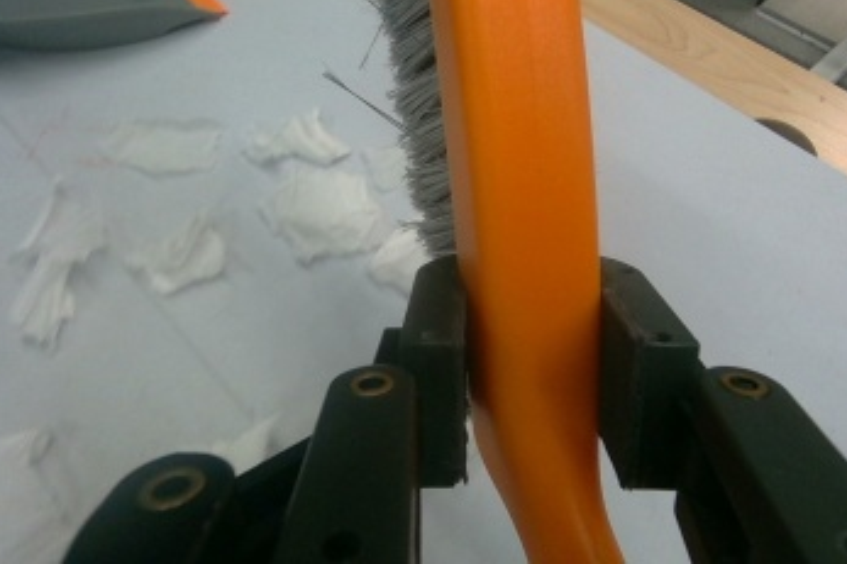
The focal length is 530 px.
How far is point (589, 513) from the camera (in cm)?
9.4
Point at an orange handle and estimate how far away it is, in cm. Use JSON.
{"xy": [523, 184], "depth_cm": 8.4}
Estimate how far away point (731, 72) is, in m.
0.36
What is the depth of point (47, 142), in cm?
26.9
